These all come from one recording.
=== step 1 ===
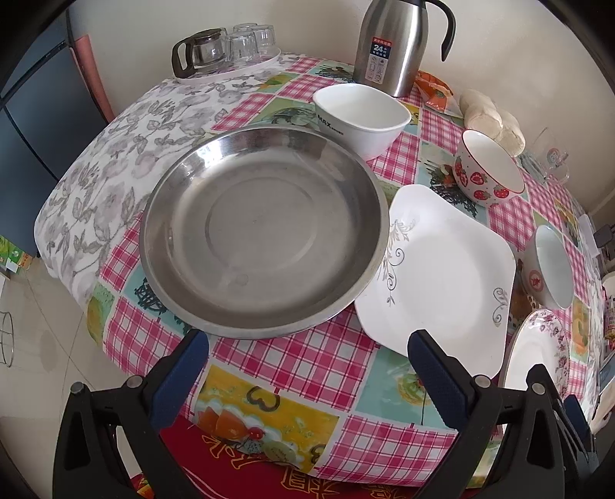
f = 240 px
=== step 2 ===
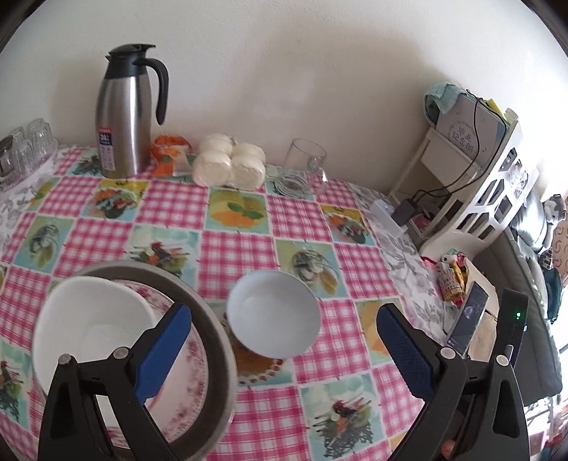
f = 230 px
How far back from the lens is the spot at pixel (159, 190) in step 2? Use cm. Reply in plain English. I'd estimate 38.9 cm.
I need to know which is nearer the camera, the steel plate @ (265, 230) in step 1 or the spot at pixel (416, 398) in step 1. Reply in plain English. The spot at pixel (416, 398) in step 1 is closer to the camera.
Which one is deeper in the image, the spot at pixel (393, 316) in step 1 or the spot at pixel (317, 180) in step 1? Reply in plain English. The spot at pixel (317, 180) in step 1.
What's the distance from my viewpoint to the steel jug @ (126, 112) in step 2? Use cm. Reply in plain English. 30.1 cm.
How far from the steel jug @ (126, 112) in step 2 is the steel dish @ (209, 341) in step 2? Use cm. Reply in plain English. ~40.7 cm
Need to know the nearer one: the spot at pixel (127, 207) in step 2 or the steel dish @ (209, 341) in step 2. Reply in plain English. The steel dish @ (209, 341) in step 2 is closer to the camera.
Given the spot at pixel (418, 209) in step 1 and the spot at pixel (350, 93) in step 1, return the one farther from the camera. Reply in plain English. Farther: the spot at pixel (350, 93) in step 1
